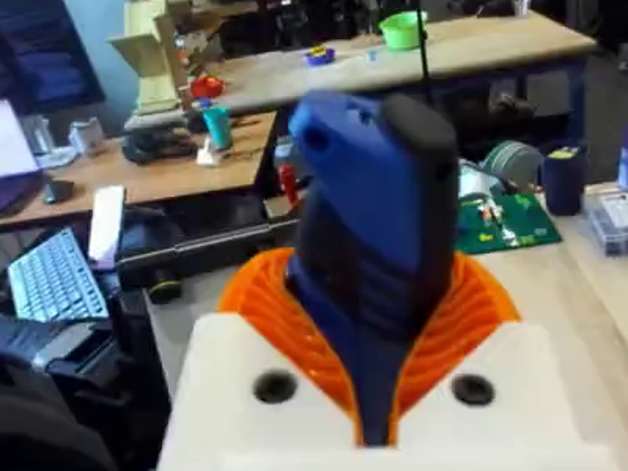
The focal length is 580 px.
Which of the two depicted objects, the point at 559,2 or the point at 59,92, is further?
the point at 559,2

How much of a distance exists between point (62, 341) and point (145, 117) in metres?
1.92

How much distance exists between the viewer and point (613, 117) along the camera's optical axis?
3.16 m

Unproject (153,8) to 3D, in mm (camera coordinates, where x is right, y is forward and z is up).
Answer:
(-663, 2449, 945)

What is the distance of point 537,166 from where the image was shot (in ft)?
4.00

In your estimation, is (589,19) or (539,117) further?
(589,19)

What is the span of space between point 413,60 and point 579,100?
0.68 m

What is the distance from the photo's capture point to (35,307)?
944 mm

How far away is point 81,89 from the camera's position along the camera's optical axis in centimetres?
183.7

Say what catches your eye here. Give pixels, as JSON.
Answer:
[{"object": "blue screwdriver", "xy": [375, 257]}]

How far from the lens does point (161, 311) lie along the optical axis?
1.174ft

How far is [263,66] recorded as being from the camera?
8.634 ft

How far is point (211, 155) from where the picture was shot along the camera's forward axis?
169.5 cm

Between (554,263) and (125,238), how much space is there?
0.72 metres

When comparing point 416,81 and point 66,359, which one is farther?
point 416,81

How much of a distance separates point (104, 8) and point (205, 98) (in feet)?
2.49

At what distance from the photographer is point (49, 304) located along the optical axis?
3.049ft

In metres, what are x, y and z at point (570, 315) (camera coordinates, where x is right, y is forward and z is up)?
(0.304, 0.662, -0.095)
